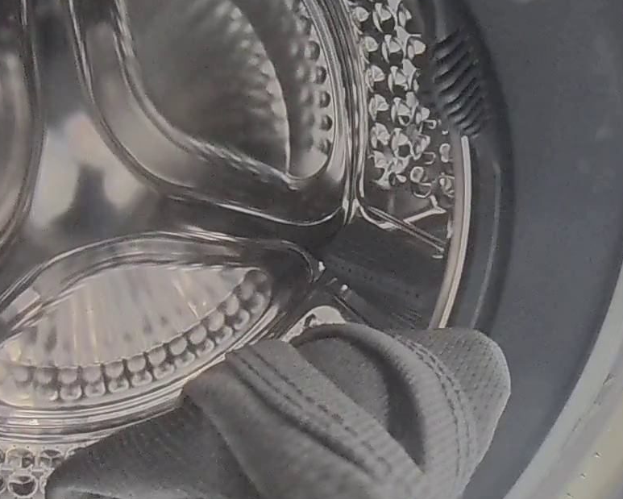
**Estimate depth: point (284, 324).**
43.7 cm.

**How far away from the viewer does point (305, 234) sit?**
41.7 cm.

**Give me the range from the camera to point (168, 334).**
38.4 cm.

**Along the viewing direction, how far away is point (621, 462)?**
40.4 cm.

